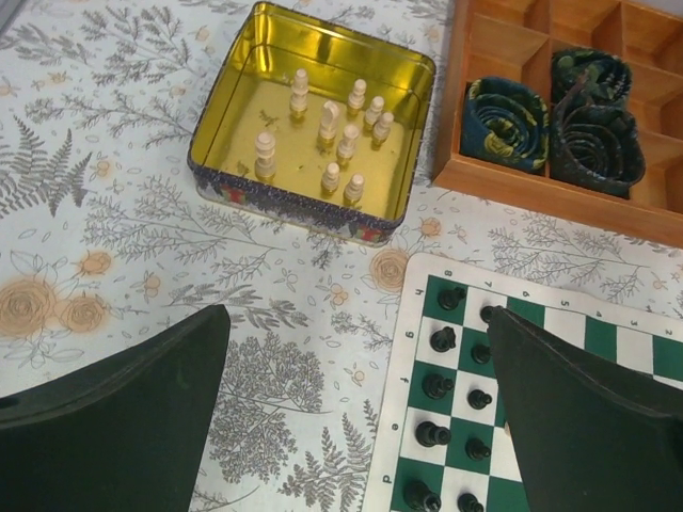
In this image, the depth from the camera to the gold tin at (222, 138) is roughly 40.2 cm.
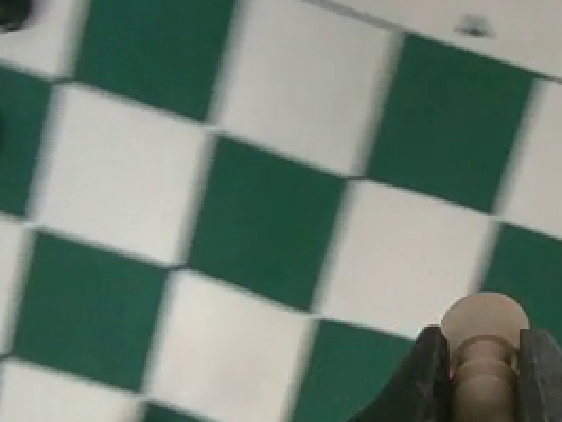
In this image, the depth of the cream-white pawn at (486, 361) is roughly 13.1 cm.
